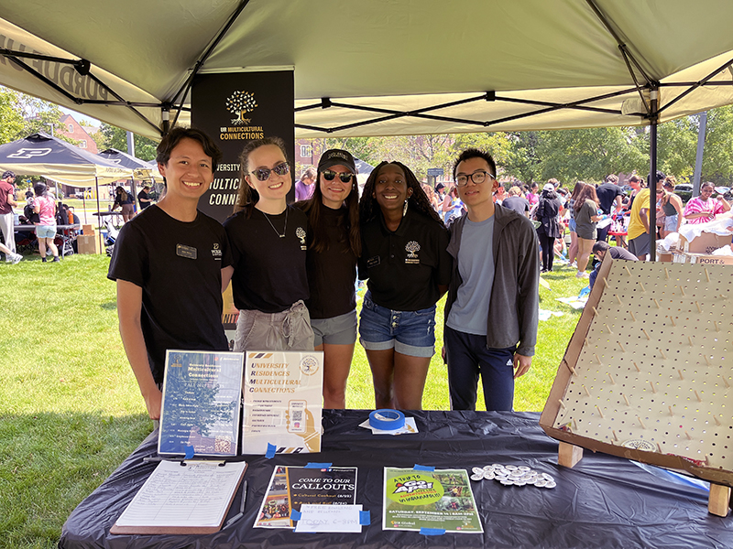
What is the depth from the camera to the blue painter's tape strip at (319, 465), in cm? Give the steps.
Opposite edges: (305, 465), (331, 466)
Actual size across the view ~ 7.9 cm
Apparent size = sqrt((331 - 305)**2 + (466 - 465)**2) = 26 px
Focal length ~ 450 px
Distance from the camera = focal length * actual size / apparent size = 450 * 7.9 / 26 = 136.7 cm
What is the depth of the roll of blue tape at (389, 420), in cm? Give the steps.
Opposite edges: (368, 419), (405, 419)
Actual size across the view ~ 13.1 cm
Apparent size = 405 - 368 = 37 px
Distance from the camera = focal length * actual size / apparent size = 450 * 13.1 / 37 = 159.3 cm
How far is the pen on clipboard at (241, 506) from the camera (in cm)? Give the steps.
Opposite edges: (247, 480), (225, 529)
Actual size across the view ~ 13.5 cm
Apparent size = sqrt((247 - 225)**2 + (529 - 480)**2) = 54 px
Distance from the camera = focal length * actual size / apparent size = 450 * 13.5 / 54 = 112.5 cm
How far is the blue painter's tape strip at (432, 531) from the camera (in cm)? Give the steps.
Opposite edges: (419, 531), (445, 532)
Actual size across the view ~ 6.3 cm
Apparent size = sqrt((445 - 419)**2 + (532 - 531)**2) = 26 px
Distance from the camera = focal length * actual size / apparent size = 450 * 6.3 / 26 = 109.0 cm
